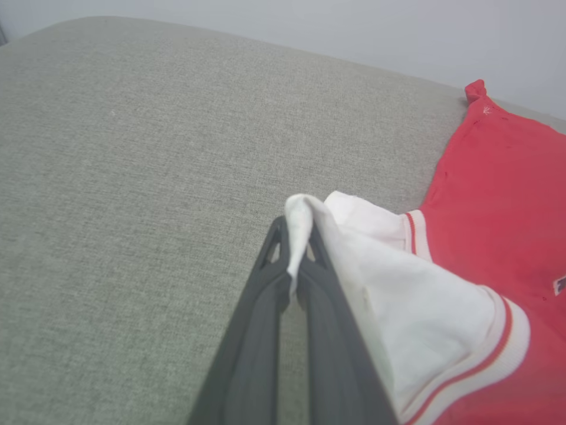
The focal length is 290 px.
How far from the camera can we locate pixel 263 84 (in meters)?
0.282

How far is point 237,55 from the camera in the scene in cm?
32.5

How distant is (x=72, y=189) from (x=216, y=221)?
88 mm

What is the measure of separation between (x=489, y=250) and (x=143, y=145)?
0.803 feet

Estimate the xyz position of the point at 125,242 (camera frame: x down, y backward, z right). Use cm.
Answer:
(1.6, -16.0, -8.4)

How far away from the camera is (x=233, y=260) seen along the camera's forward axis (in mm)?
160

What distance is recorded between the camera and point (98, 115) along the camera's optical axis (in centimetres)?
21.9

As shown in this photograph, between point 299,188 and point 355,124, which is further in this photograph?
point 355,124

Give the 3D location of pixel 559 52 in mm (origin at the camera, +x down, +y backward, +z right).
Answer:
(-297, -467, 511)

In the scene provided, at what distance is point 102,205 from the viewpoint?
0.171m

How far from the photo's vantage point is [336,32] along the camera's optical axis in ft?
1.688

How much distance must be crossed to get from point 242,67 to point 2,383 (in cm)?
29.9

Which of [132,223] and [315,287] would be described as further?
[132,223]

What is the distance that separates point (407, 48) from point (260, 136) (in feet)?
1.493

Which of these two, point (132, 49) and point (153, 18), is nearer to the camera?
point (132, 49)

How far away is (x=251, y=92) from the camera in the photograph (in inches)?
10.50

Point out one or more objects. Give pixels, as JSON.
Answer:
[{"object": "white sleeve", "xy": [375, 265]}]

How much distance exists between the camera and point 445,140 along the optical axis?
26.1cm
